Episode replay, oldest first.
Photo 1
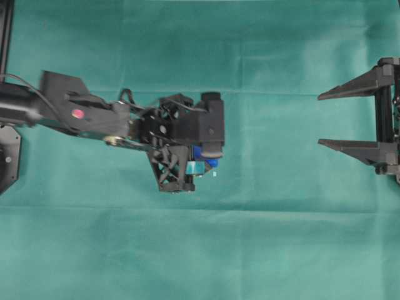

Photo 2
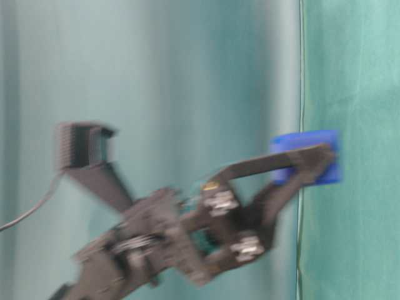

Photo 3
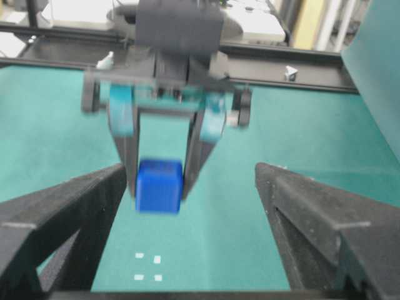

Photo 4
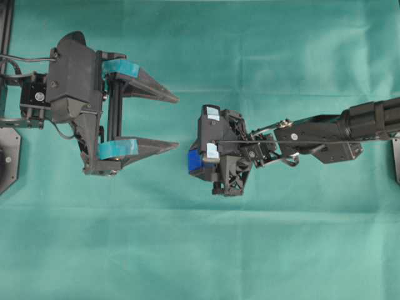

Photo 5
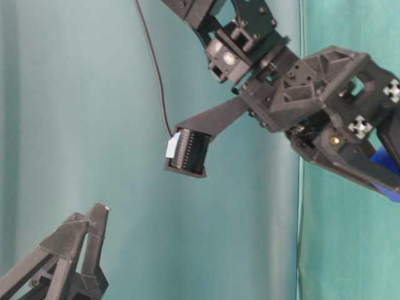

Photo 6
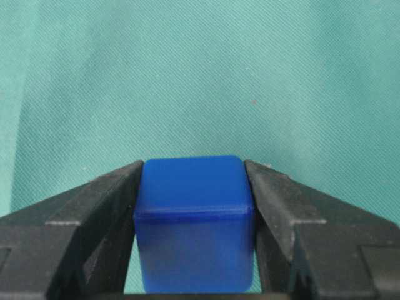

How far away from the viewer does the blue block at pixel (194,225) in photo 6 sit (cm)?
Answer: around 12.5 cm
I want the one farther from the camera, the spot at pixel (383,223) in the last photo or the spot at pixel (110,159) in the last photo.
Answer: the spot at pixel (110,159) in the last photo
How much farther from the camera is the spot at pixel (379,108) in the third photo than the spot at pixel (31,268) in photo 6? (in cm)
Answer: 62.0 cm
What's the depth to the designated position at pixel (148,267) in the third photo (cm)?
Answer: around 43.8 cm
